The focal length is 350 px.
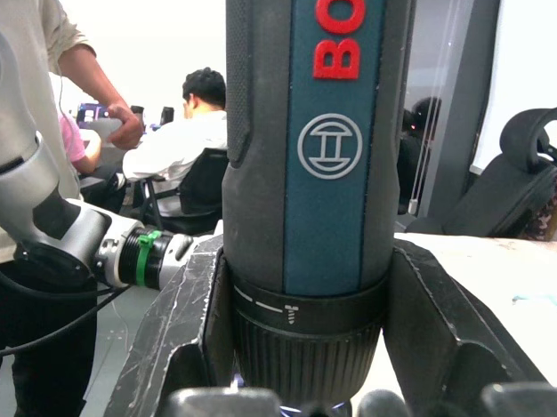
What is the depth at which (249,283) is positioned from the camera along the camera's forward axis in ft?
0.242

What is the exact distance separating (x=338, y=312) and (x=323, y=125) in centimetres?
3.8

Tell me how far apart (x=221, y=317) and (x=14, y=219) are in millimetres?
296

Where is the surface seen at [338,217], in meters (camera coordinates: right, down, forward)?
(0.011, 0.002, 0.067)

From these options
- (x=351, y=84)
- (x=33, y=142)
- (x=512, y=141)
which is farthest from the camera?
(x=512, y=141)

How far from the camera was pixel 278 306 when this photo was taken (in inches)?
2.83

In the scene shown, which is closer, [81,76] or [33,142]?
[33,142]

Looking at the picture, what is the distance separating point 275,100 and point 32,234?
0.316 metres

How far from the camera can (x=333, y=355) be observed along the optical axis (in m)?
0.077

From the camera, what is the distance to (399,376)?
3.07 inches

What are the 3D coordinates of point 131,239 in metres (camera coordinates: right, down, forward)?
(-0.141, 0.030, 0.329)

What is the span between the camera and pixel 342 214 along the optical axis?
67 mm

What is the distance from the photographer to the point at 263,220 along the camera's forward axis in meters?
0.068

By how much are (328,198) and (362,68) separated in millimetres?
24

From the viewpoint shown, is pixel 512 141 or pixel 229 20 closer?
pixel 229 20

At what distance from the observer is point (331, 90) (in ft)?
0.198

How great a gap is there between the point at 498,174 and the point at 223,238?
109.1cm

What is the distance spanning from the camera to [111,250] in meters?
0.320

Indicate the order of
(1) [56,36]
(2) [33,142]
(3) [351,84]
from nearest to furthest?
(3) [351,84], (2) [33,142], (1) [56,36]

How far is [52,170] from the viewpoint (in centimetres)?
28.9

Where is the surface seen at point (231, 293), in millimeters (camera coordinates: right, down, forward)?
(-11, 19, 79)

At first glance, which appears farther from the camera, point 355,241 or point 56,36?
point 56,36
